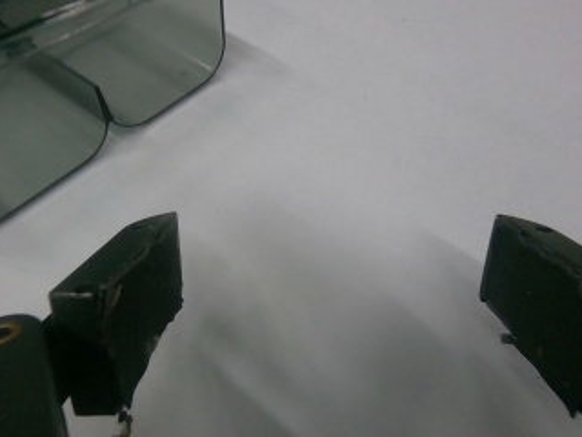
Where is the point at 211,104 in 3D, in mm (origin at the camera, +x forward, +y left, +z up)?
(167, 33, 48)

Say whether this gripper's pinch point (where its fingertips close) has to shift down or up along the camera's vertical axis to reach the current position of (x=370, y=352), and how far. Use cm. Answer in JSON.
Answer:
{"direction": "down", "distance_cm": 3.2}

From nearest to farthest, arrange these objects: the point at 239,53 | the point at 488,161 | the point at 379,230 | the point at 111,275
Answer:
the point at 111,275
the point at 379,230
the point at 488,161
the point at 239,53

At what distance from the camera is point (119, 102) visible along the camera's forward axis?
15.4 cm

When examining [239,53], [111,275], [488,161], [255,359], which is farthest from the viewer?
[239,53]

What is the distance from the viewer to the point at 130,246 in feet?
0.251

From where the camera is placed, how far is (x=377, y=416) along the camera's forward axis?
103 millimetres

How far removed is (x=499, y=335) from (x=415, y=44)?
151 mm

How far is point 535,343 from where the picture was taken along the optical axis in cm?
7.8

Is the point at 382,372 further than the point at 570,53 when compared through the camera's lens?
No

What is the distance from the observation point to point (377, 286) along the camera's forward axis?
4.87 inches

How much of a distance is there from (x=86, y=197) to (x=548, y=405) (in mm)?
155

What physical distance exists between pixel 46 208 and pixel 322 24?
159mm

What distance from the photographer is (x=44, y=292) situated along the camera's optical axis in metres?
0.116

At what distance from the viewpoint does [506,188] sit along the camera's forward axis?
150 mm

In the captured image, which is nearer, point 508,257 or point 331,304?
point 508,257

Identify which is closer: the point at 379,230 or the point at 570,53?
the point at 379,230

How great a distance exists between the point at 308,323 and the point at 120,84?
12.2 centimetres

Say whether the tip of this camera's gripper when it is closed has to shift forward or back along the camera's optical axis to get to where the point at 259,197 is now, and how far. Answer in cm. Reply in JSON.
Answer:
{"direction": "forward", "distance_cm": 2.8}

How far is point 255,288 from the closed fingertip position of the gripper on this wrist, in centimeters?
2.6

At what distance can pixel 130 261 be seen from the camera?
0.071m

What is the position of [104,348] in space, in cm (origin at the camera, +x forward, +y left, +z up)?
(6.4, 3.0, -2.1)

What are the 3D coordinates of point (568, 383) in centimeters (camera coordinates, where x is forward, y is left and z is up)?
(6.9, -4.9, -2.9)

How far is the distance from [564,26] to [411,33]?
0.306 feet

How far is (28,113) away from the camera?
0.504ft

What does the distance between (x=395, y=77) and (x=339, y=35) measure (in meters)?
0.041

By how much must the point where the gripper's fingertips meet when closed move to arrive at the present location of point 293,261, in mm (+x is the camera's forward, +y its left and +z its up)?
(15, 8, -7)
